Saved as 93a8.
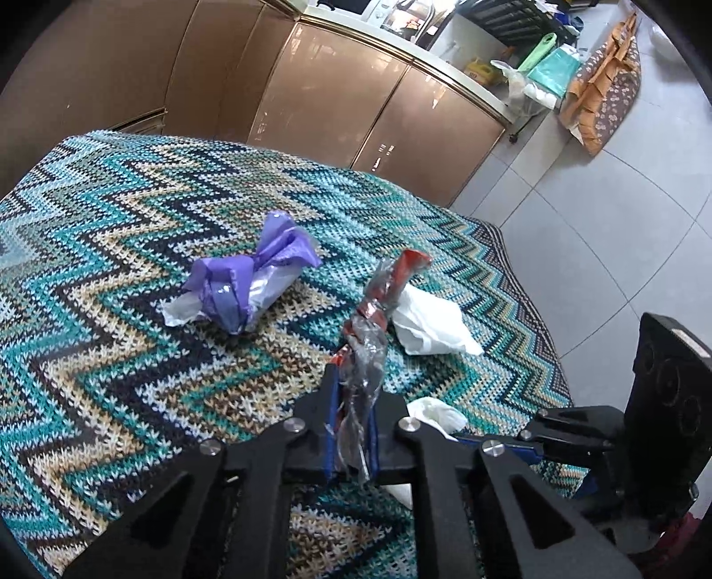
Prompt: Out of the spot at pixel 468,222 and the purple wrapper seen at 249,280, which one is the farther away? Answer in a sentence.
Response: The spot at pixel 468,222 is deeper.

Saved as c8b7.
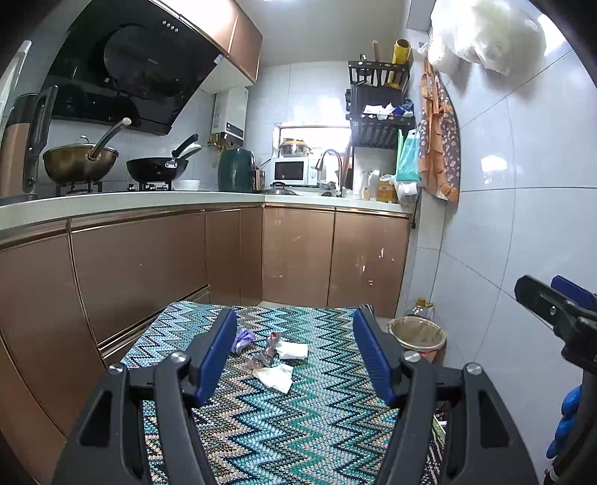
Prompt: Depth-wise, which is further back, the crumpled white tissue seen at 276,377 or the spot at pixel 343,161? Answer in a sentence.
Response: The spot at pixel 343,161 is the more distant one.

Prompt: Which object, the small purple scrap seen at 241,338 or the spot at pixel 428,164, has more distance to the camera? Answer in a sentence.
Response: The farther one is the spot at pixel 428,164.

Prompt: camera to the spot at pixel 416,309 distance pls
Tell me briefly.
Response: Around 1.015 metres.

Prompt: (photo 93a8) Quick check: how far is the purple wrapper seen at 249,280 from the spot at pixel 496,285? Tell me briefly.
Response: Roughly 0.283 metres.

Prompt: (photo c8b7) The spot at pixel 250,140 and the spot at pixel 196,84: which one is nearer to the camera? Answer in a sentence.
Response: The spot at pixel 196,84 is closest.

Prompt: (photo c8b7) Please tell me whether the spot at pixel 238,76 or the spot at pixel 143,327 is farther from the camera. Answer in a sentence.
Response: The spot at pixel 238,76 is further.

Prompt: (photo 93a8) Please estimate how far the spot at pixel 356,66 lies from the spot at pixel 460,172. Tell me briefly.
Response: About 0.583 metres.

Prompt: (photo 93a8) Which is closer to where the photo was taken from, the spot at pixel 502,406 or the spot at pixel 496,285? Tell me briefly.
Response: The spot at pixel 502,406, by the look of it.

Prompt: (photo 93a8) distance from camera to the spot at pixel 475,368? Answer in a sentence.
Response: It's 0.183 metres away.

